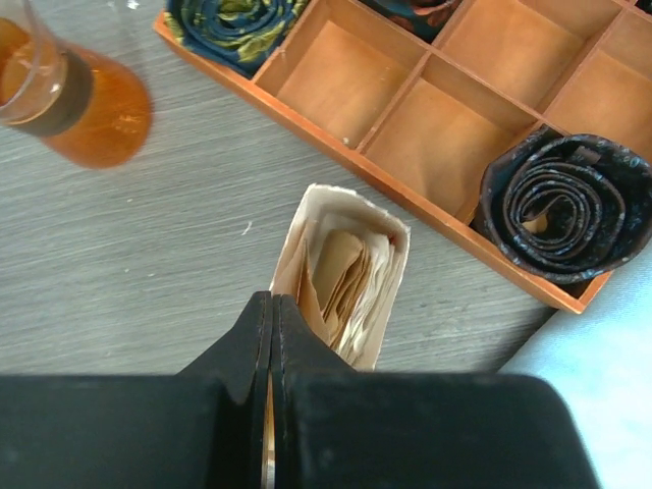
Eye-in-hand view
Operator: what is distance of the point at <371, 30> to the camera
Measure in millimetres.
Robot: 318
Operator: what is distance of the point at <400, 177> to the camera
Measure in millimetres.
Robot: 340
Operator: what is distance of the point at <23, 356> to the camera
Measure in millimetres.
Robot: 350
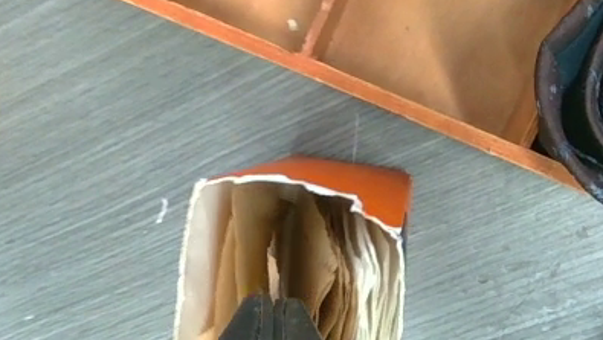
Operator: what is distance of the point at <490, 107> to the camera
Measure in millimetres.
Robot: 279
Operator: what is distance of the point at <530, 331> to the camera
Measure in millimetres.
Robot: 287
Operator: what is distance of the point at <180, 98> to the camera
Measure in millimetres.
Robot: 298
